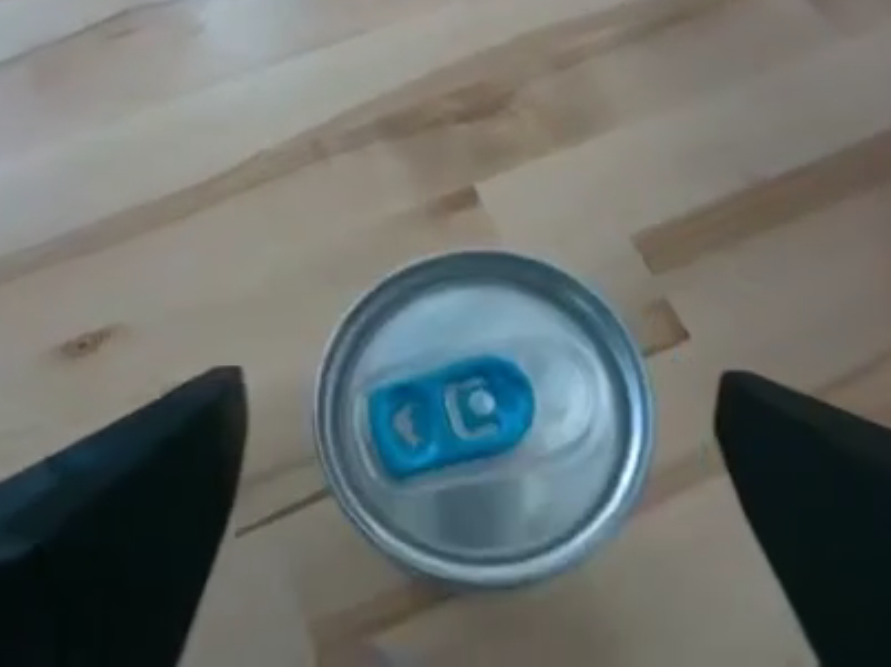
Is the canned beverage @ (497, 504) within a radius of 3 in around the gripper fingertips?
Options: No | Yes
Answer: Yes
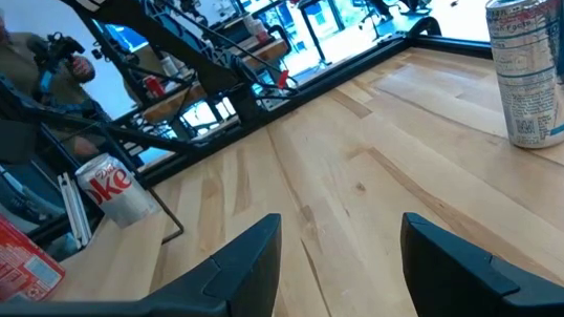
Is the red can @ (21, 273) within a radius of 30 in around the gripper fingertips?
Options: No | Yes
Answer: Yes
